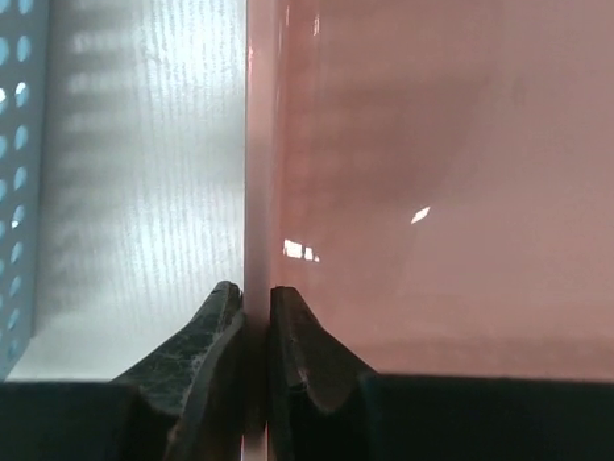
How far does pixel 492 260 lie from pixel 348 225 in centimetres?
5.5

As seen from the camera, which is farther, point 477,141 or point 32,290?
point 32,290

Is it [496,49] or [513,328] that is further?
[513,328]

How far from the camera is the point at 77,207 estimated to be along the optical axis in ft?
0.677

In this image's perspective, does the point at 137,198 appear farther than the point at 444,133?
Yes

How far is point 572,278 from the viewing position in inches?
7.86

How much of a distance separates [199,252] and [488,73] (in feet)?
0.427

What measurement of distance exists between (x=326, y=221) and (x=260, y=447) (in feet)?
0.298

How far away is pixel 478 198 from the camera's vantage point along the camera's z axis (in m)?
0.189

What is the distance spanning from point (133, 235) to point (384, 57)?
12.2 cm

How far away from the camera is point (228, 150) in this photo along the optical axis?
0.205m

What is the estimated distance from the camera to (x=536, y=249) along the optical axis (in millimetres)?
196

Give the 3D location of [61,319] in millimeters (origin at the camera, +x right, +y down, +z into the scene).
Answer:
(-111, 40, 224)

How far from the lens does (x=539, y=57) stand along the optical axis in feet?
0.567

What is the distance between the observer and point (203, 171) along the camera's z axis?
8.15 inches

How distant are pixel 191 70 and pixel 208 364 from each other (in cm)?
13.9

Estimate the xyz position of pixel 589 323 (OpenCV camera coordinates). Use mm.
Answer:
(107, 36, 205)

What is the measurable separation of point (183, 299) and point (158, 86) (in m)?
0.092

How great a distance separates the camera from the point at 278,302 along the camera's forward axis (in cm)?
12.1

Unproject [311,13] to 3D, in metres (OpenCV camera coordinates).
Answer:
(0.001, -0.070, 0.168)

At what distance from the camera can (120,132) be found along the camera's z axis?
7.78 inches
